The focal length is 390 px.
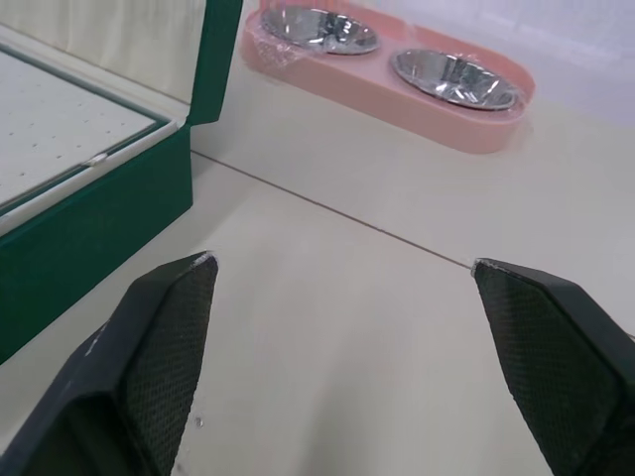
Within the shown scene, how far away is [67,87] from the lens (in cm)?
20.8

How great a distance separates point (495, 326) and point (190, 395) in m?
0.07

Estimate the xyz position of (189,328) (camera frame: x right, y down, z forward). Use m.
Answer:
(-0.026, 0.019, 0.080)

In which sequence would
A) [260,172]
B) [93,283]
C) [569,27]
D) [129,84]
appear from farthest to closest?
[569,27] → [260,172] → [129,84] → [93,283]

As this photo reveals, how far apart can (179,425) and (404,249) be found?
8.13 inches

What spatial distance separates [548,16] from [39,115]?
2.481ft

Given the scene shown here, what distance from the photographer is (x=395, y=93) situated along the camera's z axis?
37.5cm

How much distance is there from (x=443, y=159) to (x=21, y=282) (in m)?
0.34

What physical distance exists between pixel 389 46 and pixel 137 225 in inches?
15.04

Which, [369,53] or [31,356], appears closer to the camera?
[31,356]

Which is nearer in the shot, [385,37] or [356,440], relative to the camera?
[356,440]

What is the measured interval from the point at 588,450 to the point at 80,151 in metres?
0.20

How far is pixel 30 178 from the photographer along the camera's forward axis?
0.15 m

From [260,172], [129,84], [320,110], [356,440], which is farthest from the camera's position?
[320,110]

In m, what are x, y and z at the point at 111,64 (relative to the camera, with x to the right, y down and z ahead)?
(-0.124, -0.104, 0.233)

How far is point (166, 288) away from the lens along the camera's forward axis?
71mm

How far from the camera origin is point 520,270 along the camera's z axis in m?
0.09

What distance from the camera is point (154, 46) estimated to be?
21.7cm

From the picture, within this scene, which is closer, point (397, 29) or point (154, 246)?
point (154, 246)

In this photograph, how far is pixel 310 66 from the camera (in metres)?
0.39

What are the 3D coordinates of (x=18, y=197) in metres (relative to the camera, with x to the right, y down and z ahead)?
(-0.115, -0.015, 0.148)

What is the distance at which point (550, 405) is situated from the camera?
7.1 cm

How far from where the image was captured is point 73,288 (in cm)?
18.4
